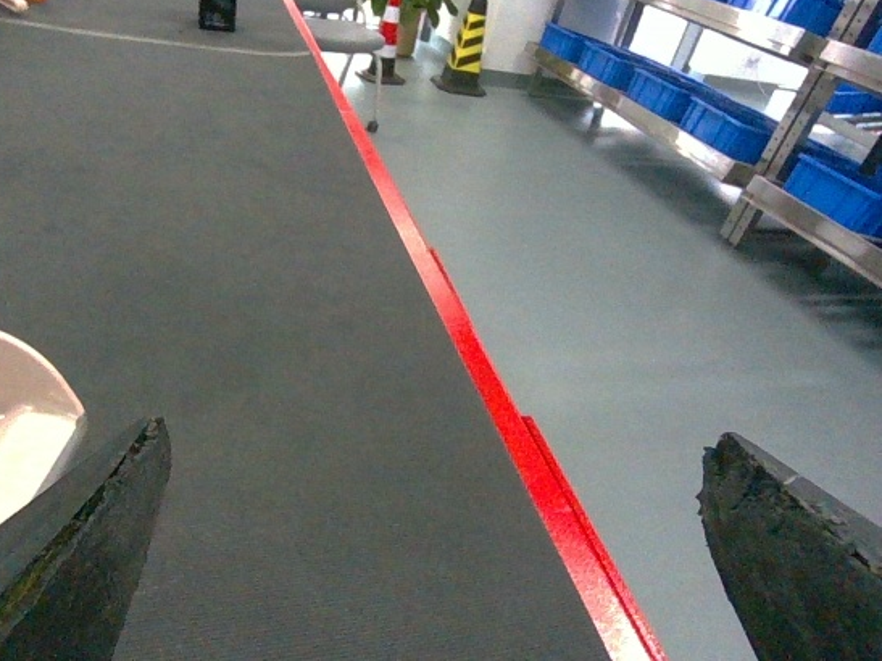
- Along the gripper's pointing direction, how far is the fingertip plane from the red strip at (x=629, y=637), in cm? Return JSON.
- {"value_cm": 15.8}
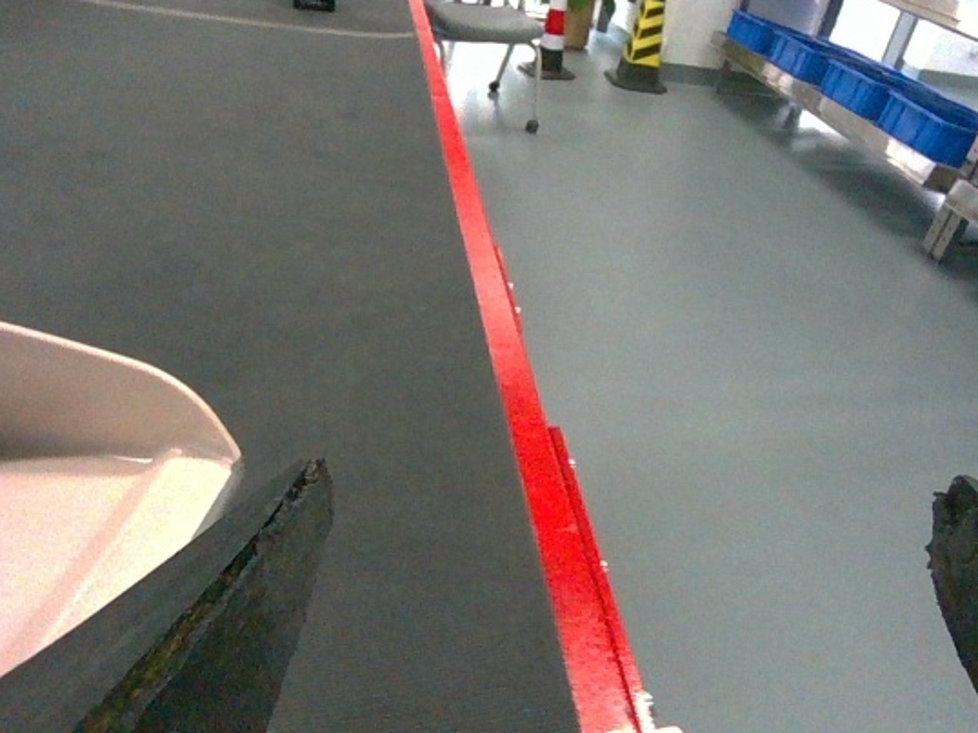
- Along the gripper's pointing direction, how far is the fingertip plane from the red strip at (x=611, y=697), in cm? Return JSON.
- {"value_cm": 14.7}
